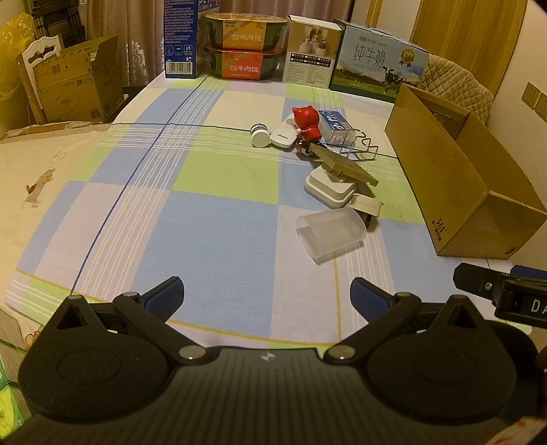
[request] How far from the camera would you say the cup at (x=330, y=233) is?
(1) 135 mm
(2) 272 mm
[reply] 2
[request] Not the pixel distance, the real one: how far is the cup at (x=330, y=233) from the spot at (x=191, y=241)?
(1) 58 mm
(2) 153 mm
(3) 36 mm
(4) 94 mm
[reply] 2
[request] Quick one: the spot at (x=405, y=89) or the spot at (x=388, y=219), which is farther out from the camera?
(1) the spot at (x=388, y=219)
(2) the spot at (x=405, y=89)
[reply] 2
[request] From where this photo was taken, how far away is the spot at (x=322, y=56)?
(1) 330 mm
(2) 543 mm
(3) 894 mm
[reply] 2
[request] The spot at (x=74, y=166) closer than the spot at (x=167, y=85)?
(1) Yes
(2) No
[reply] 2
